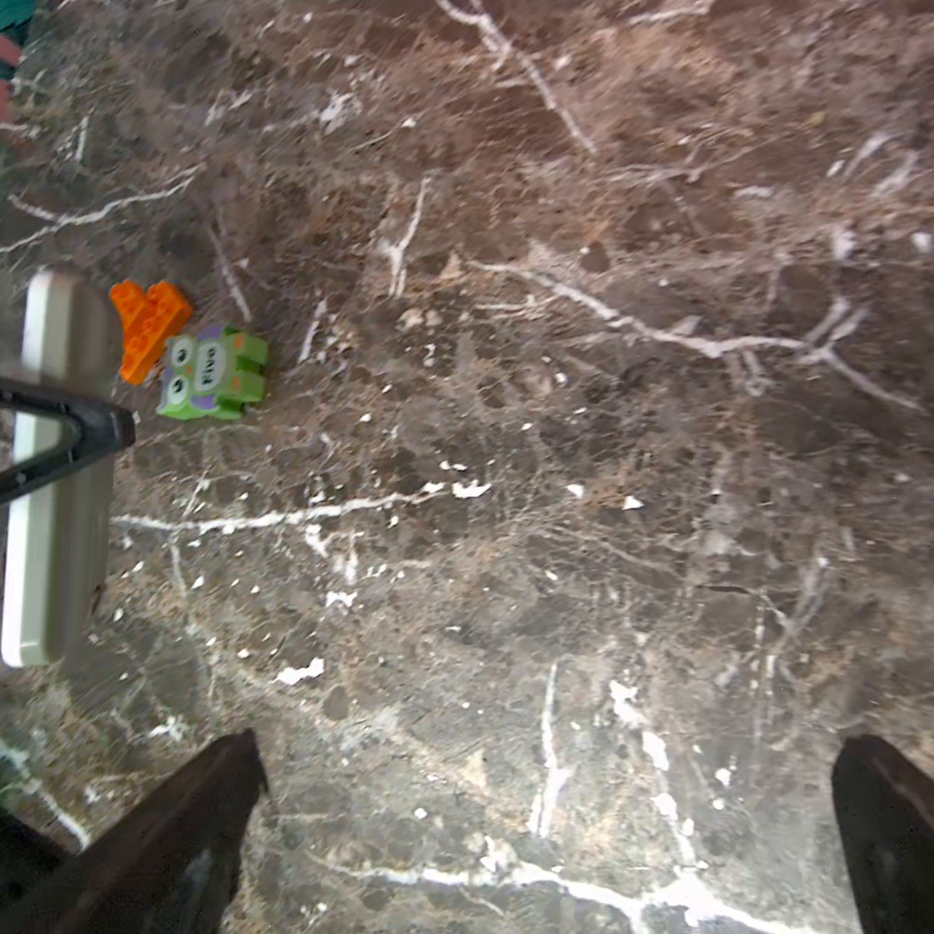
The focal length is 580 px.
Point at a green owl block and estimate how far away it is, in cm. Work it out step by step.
Position in the image: (214, 364)
Edge pixels: (210, 416), (218, 326)
Apparent size = sqrt((218 - 210)**2 + (416 - 326)**2) = 90 px
Actual size ~ 5.4 cm
Distance = focal length * actual size / apparent size = 580 * 5.4 / 90 = 34.8 cm
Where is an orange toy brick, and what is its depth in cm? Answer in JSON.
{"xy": [156, 314], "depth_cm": 39.7}
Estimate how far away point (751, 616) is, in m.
0.247
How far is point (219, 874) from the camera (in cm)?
8.4
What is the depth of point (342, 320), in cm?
35.2
